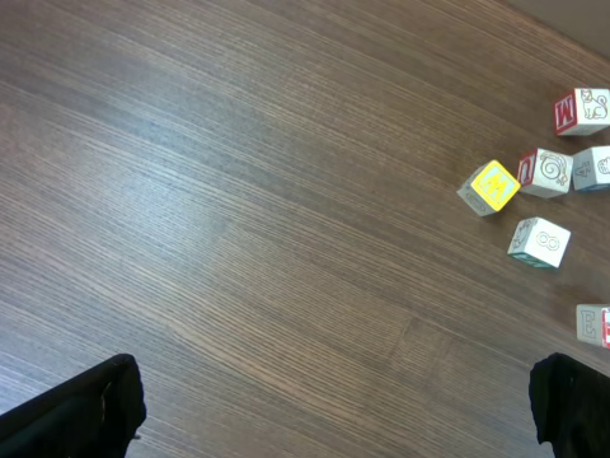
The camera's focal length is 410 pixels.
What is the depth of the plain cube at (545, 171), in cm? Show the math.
Actual size ≈ 3.5 cm
Edge pixels: (539, 196), (550, 152)
Size in pixels = √((550 − 539)² + (196 − 152)²) = 45 px
Depth = focal length × actual size / size in pixels = 410 × 3.5 / 45 = 31.9 cm
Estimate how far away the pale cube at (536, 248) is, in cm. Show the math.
Actual size ≈ 3.6 cm
Edge pixels: (530, 265), (548, 221)
Size in pixels = √((548 − 530)² + (265 − 221)²) = 48 px
Depth = focal length × actual size / size in pixels = 410 × 3.6 / 48 = 30.8 cm
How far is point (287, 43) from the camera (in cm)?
34.6
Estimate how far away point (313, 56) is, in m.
0.346
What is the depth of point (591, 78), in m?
0.365
